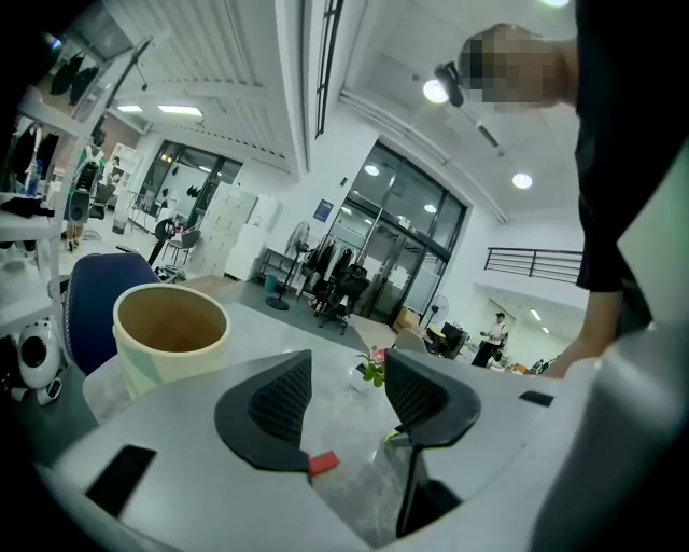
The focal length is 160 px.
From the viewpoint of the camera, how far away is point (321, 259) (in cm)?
349.5

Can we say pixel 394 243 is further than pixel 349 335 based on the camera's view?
Yes

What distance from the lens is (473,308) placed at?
459.5 centimetres

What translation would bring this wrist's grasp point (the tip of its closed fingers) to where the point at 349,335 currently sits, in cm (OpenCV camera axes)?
(-0.8, 101.6, 257.6)

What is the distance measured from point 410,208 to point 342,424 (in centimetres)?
475.1

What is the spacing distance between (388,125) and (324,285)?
4280 mm

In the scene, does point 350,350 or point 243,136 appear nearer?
point 350,350

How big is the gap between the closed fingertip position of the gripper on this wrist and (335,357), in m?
0.571

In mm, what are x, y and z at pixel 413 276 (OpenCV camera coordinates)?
(1796, 83, 4350)

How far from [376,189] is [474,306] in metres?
4.826

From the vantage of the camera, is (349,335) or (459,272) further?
(459,272)

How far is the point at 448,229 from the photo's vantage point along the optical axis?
4524mm

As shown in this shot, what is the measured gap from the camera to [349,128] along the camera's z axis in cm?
323.3

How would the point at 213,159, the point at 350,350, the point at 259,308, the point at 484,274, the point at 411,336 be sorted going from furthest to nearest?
the point at 484,274 > the point at 213,159 > the point at 259,308 > the point at 411,336 > the point at 350,350

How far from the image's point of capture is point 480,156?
318.2 cm

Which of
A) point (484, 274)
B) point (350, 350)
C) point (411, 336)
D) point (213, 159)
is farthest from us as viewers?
point (484, 274)

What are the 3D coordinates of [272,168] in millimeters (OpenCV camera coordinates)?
(-1680, -2306, 3022)

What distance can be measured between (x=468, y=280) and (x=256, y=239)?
18.862 feet

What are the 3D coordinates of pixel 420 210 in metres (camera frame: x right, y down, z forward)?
(2.019, -1.788, 4.252)

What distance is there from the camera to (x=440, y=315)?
400.7 cm

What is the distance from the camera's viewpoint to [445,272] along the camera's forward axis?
14.674ft

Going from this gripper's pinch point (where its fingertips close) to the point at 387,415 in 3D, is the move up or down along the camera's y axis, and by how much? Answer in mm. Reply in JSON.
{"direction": "down", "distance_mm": 371}

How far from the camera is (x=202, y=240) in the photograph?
2534 millimetres

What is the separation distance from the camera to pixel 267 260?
319.6cm

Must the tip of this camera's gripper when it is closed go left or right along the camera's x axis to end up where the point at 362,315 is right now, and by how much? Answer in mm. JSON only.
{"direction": "right", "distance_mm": 333}

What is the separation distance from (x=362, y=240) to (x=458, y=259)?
2.900 metres

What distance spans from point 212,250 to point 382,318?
4.320m
